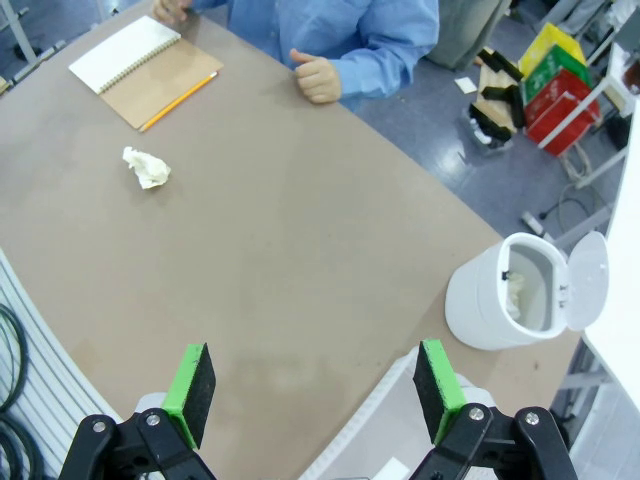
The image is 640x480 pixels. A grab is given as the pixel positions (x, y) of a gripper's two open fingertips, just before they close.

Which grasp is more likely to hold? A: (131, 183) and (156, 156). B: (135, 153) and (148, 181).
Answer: A

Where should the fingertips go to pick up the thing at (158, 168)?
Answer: [[129, 187], [158, 153]]

